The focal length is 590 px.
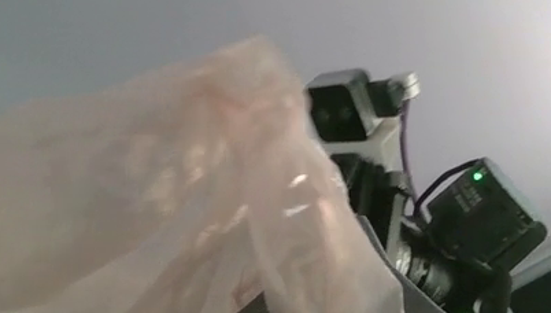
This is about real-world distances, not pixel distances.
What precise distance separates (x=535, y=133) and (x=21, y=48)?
2.026ft

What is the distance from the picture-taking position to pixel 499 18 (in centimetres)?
66.1

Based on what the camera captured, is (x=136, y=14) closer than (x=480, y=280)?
No

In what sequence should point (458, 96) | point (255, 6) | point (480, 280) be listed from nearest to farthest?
point (480, 280)
point (255, 6)
point (458, 96)

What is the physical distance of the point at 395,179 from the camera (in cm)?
34.2

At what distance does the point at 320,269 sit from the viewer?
0.102 meters

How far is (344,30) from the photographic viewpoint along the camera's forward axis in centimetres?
66.4

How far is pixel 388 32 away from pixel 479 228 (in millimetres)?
353

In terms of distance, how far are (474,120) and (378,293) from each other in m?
0.675

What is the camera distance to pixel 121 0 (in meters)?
0.646

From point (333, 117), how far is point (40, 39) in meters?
0.422

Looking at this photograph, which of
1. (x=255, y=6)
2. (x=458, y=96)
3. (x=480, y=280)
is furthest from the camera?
(x=458, y=96)

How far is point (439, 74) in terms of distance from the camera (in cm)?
69.1

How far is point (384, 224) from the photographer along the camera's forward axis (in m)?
0.336

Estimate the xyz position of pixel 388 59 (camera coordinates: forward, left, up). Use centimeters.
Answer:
(68.1, -13.4, 11.3)

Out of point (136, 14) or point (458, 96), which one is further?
point (458, 96)

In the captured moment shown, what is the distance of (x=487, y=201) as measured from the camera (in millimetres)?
367

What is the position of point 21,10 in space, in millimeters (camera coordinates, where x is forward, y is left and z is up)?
(651, 263, 153)

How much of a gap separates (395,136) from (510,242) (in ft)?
0.335

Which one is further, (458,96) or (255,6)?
(458,96)

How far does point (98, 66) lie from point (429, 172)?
41.9 centimetres

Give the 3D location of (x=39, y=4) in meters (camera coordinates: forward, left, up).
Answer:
(0.648, 0.244, 0.158)

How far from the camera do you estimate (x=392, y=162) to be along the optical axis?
0.367 m
